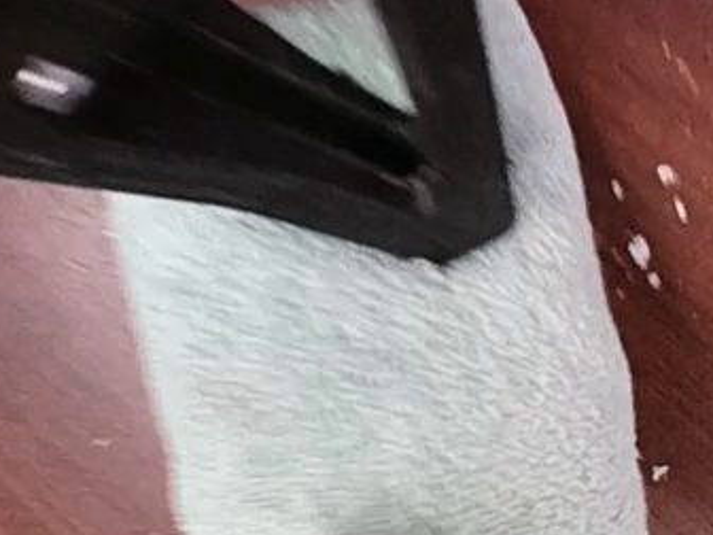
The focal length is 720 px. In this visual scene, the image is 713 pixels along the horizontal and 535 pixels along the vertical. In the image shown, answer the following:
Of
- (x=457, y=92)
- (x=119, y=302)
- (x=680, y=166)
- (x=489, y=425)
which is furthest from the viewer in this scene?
(x=119, y=302)

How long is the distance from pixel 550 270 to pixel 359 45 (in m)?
0.048

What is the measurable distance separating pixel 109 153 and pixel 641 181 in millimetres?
99

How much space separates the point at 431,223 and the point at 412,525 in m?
0.043

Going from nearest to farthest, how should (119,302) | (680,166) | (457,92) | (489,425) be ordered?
(457,92) → (489,425) → (680,166) → (119,302)

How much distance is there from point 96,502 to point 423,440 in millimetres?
104

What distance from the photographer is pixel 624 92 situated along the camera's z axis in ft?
0.426

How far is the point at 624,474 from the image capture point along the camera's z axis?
0.319 ft

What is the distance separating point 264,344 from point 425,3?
0.186ft

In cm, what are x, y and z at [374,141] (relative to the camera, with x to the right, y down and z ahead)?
(0.3, -1.8, 10.1)

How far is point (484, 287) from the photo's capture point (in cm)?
9.9

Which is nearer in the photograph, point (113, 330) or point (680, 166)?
point (680, 166)

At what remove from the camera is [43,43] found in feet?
0.187

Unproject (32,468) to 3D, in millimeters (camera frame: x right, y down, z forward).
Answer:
(-83, 53, 169)

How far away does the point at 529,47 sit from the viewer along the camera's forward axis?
122mm

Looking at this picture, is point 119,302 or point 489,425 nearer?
point 489,425

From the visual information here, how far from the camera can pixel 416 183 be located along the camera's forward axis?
96mm

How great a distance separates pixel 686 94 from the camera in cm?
12.7

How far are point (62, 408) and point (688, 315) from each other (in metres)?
0.143

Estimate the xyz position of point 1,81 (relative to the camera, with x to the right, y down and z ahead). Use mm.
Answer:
(-33, -17, 60)

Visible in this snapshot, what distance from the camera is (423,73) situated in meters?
0.072

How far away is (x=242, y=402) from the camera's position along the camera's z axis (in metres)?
0.105

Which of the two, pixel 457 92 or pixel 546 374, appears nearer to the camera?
pixel 457 92
